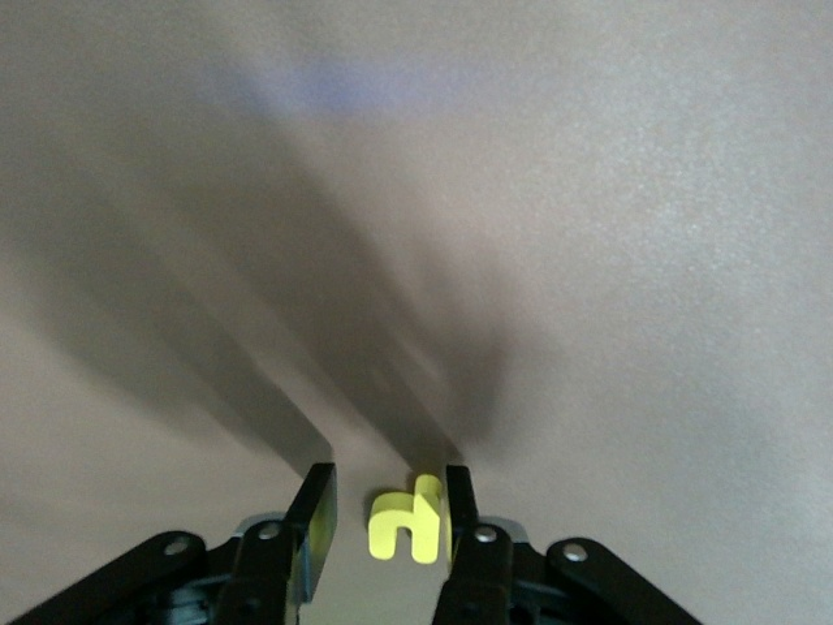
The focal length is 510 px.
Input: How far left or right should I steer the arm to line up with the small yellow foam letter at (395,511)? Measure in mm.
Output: right by 2 millimeters
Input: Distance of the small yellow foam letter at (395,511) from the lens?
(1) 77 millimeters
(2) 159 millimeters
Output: (2)
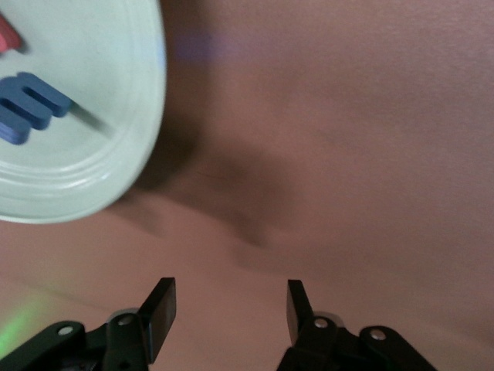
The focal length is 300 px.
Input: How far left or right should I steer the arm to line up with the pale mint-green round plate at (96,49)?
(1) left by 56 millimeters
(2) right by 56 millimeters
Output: (1)
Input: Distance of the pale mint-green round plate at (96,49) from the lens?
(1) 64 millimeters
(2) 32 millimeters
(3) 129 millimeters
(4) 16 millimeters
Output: (3)
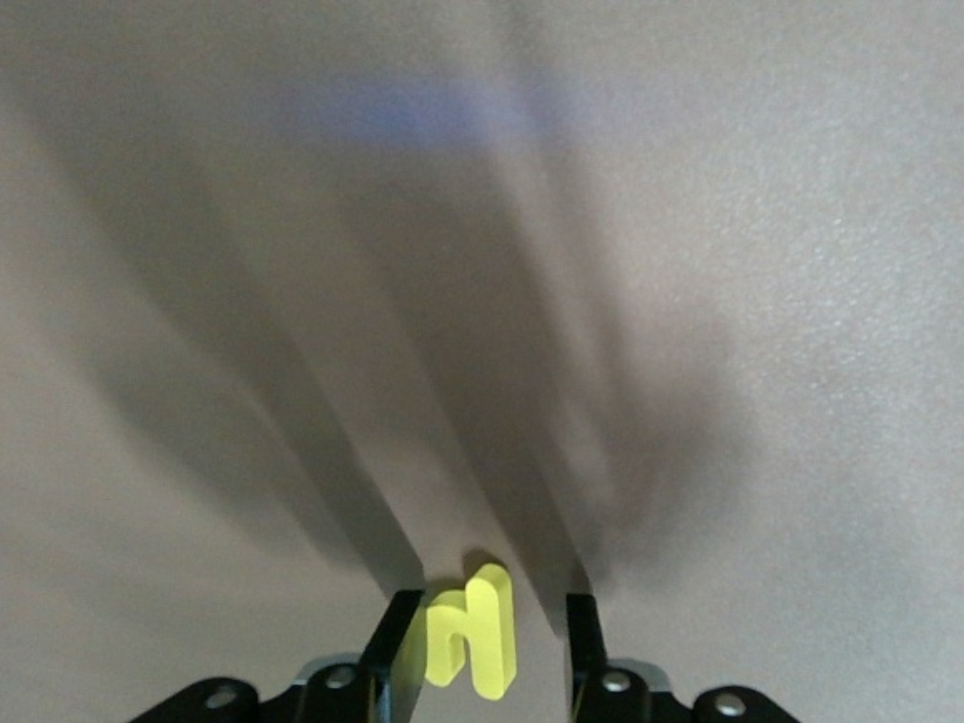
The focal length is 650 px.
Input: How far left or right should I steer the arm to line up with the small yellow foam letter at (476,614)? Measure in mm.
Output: left by 4 millimeters
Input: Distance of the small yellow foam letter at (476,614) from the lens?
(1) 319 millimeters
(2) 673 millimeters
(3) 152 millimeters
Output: (3)
